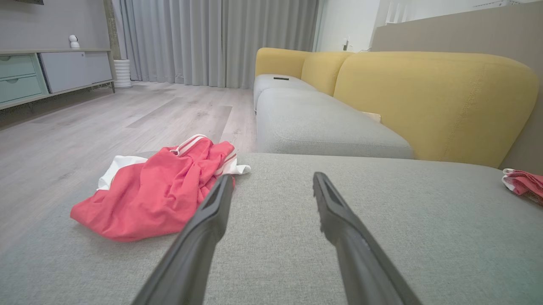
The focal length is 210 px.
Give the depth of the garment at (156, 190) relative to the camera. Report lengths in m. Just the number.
0.269
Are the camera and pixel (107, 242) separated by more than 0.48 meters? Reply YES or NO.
NO
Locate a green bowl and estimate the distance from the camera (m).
not found
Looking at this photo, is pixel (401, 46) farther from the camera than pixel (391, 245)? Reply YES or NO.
YES
